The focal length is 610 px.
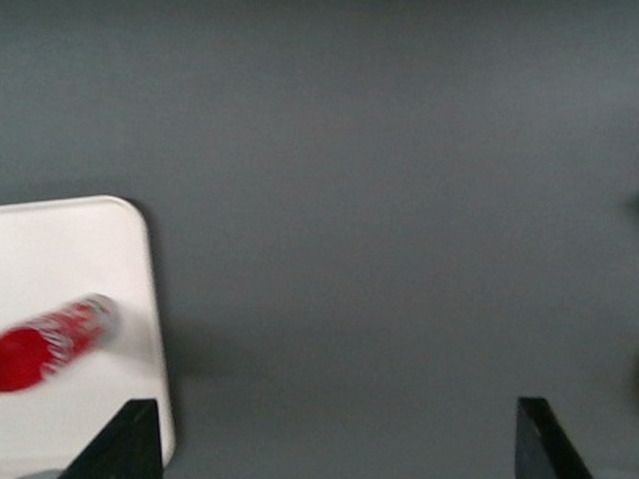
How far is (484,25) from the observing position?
51.1cm

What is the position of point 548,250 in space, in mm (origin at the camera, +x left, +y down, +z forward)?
(-203, 10, 523)

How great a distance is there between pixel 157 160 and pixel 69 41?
139 millimetres

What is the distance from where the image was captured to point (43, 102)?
0.580m

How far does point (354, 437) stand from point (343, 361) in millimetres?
71

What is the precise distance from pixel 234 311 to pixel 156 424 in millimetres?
424

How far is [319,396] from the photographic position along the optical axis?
57.0 centimetres

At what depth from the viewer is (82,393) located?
60.4 centimetres

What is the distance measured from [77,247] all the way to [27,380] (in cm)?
16.8

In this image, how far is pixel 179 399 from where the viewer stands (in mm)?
591

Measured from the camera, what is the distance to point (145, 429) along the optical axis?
13.6 centimetres

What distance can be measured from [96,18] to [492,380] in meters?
0.492

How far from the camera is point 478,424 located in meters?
0.549

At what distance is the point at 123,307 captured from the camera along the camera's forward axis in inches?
23.18

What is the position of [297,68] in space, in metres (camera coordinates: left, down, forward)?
(0.019, -0.155, 0.541)

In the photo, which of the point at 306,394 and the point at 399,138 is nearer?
the point at 399,138

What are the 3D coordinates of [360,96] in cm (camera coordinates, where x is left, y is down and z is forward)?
(-3.7, -12.8, 53.5)

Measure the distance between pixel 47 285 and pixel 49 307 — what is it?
0.021m

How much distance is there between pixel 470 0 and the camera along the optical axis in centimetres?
51.1

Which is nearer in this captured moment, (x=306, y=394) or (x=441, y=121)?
(x=441, y=121)
